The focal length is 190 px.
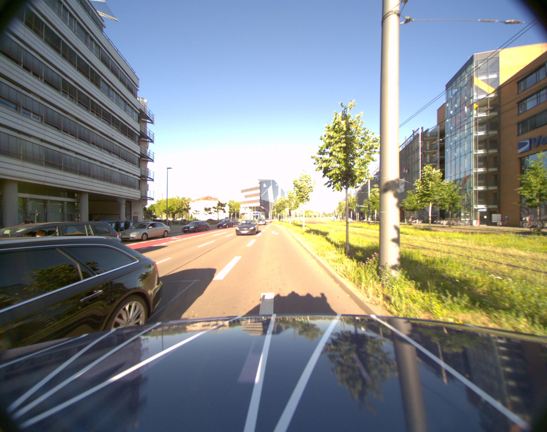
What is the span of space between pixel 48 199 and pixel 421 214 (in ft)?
213

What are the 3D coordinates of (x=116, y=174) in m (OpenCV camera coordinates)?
(-19.10, -5.22, 23.17)

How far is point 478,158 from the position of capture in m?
32.8

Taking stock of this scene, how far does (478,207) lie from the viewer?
32.9 meters

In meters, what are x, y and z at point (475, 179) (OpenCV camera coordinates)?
(36.86, -7.02, 35.20)

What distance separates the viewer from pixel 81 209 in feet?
62.8

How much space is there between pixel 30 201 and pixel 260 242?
733 inches

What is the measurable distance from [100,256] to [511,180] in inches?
1909

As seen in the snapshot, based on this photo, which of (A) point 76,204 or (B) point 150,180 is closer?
(A) point 76,204

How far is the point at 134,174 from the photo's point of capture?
2705 centimetres

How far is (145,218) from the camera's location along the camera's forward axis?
3184 centimetres

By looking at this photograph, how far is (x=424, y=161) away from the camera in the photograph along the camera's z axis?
46.6 metres

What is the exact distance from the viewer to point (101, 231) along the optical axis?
24.6 ft

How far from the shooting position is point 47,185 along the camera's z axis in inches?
600

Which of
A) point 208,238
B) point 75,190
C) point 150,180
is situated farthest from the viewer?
point 150,180

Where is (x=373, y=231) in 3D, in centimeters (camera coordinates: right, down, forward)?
(1115, 146, 2162)

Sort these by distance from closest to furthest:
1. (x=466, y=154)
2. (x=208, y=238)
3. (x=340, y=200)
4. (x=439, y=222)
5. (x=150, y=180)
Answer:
(x=208, y=238), (x=150, y=180), (x=466, y=154), (x=439, y=222), (x=340, y=200)

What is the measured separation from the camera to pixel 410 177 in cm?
5410

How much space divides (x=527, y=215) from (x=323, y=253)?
40983 mm

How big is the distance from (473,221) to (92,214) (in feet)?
201

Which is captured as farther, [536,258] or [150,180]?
[150,180]

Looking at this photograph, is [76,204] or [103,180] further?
[103,180]

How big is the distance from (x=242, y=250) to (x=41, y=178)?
57.4 ft
